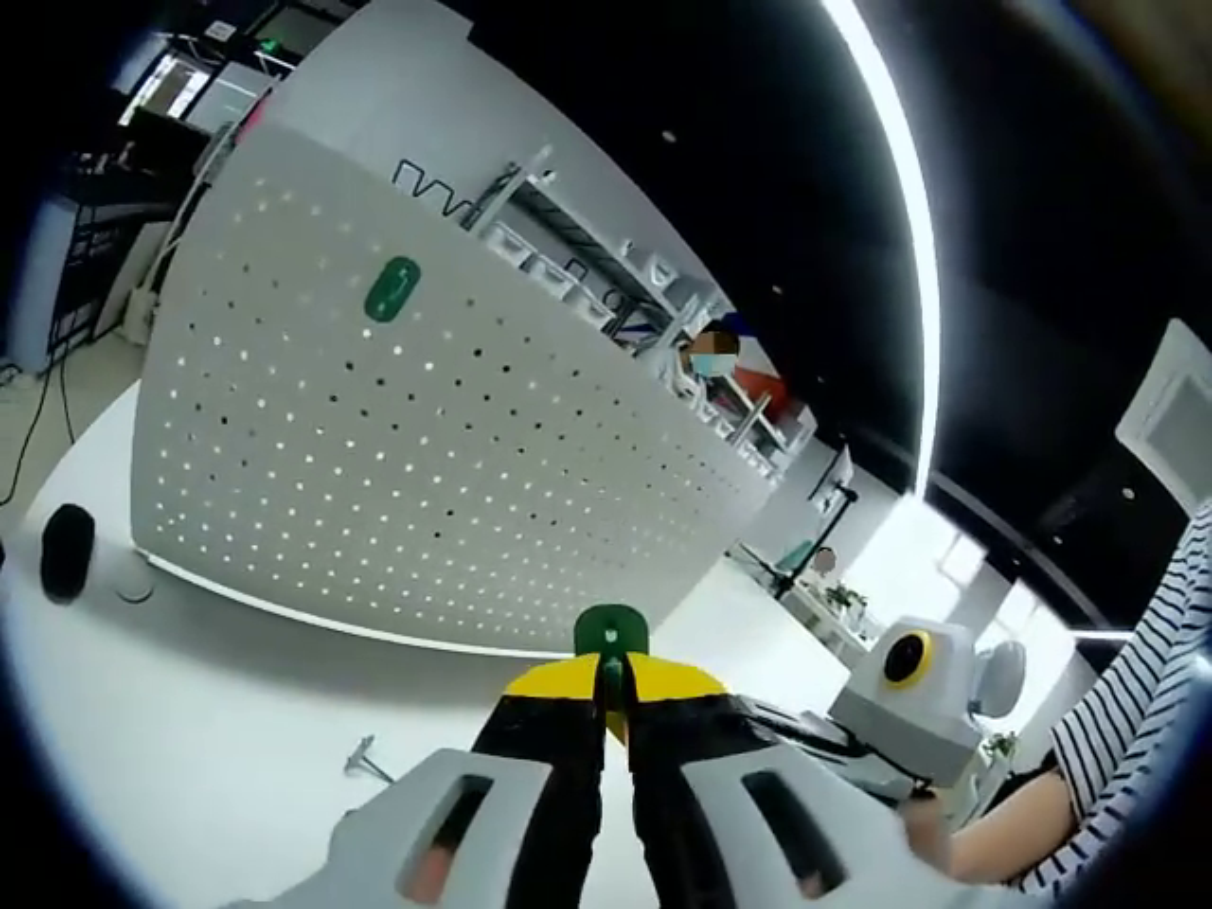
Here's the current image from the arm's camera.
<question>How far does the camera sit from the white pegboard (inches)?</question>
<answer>9.4 in.</answer>
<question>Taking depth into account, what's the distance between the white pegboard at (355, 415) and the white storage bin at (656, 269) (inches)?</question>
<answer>105.8 in.</answer>
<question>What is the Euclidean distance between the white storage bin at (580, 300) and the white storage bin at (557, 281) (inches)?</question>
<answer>8.4 in.</answer>
